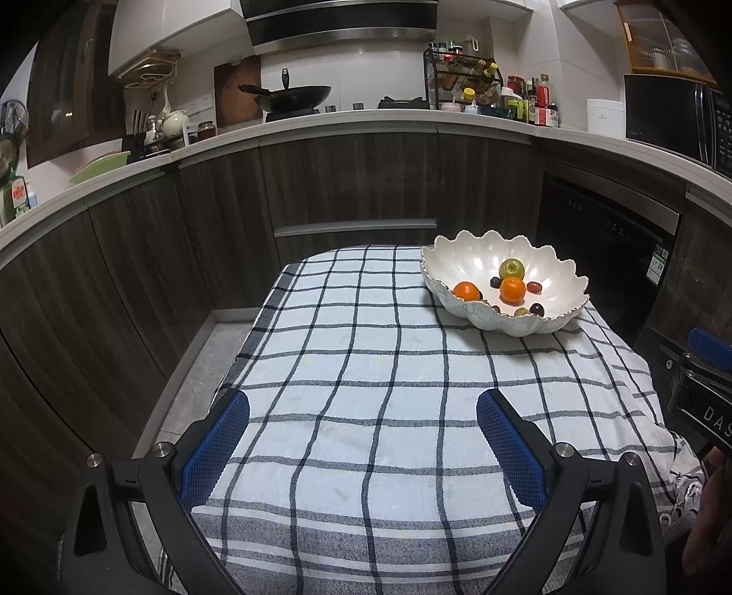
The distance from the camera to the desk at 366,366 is thirty-four centimetres.
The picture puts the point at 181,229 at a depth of ninety-one centimetres.
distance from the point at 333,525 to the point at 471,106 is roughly one hundred thirty-four centimetres
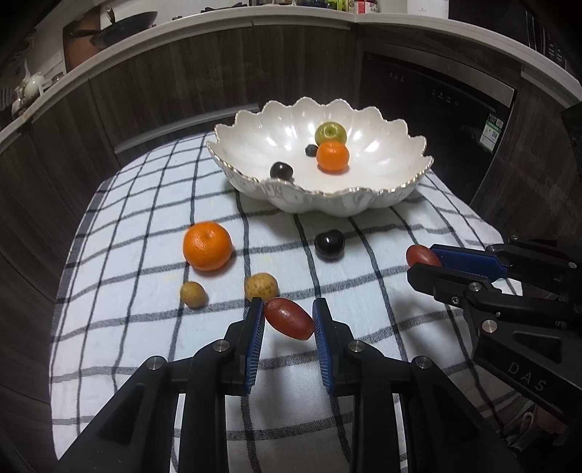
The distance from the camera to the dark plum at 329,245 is twenty centimetres.
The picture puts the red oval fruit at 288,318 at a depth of eleven centimetres.
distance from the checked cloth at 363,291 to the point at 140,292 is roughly twenty-two centimetres
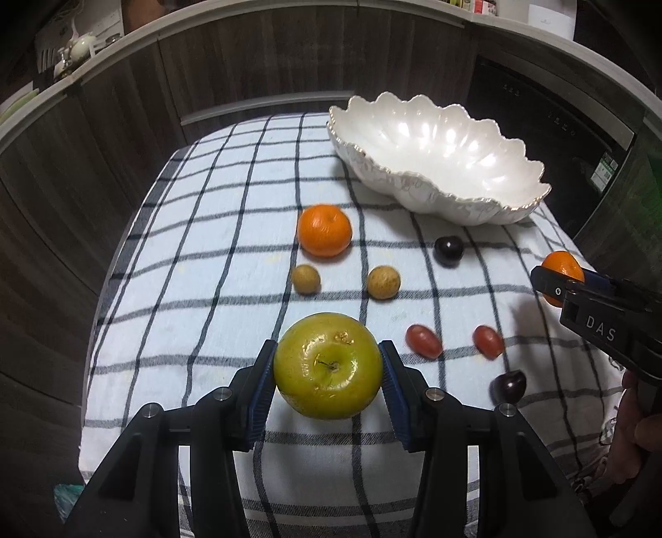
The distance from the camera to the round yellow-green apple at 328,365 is nine centimetres.
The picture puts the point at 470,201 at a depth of seventeen centimetres.
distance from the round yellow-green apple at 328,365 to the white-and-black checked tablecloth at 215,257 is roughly eighteen centimetres
